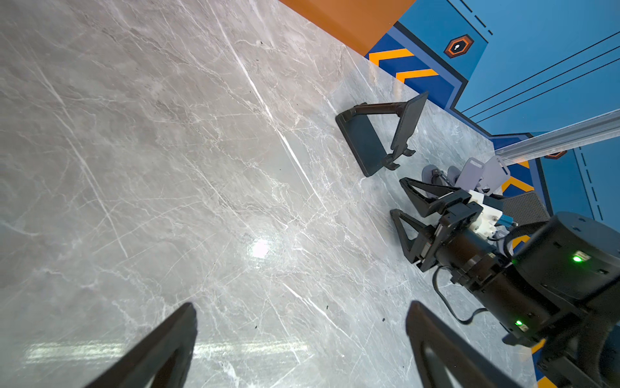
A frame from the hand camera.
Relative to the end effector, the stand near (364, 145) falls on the right.
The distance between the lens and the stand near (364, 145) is 378 millimetres.
